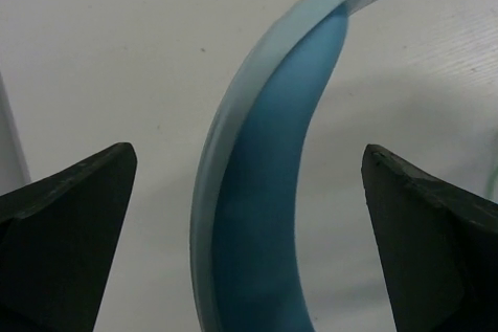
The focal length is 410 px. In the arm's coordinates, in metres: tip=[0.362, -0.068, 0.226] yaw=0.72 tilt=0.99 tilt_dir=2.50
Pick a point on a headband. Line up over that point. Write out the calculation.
Headband: pixel (259, 166)
Where the gripper would land: (332, 142)
Gap right in the picture ≈ 0.019 m (measured in the arm's xy plane; from this camera angle, the point appears left of the landing spot)
Gap up in the picture ≈ -0.002 m
Picture right, in the arm's axes = (cos(yaw), sin(yaw)) = (cos(0.72), sin(0.72)) = (0.752, 0.659)
Picture up, in the arm's axes = (-sin(yaw), cos(yaw)) = (-0.659, 0.752)
Move = gap right × picture right + gap up × picture up = 0.019 × (0.752, 0.659) + (-0.002) × (-0.659, 0.752) = (0.016, 0.011) m
New position = tip + move = (0.362, -0.068) + (0.016, 0.011) = (0.378, -0.057) m
Length of the move = √(0.016² + 0.011²) = 0.019 m
Lined up before the move (within 0.02 m)? 0.019 < 0.02, so yes
